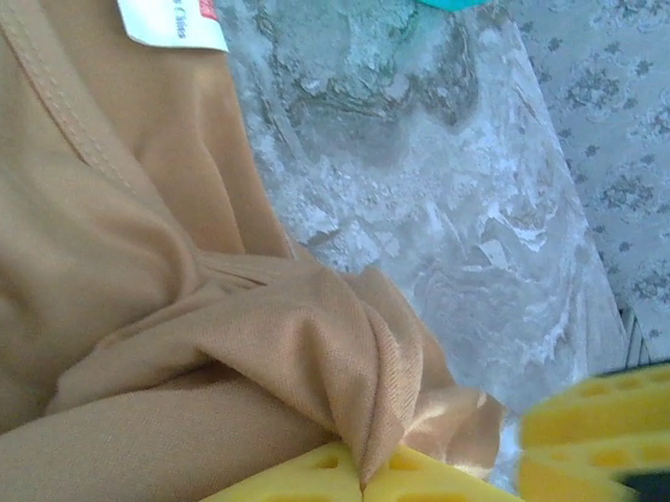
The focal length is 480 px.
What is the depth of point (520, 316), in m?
0.31
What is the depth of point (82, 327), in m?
0.11
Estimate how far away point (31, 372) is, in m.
0.10
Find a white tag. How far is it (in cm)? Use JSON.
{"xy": [153, 23], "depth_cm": 13.4}
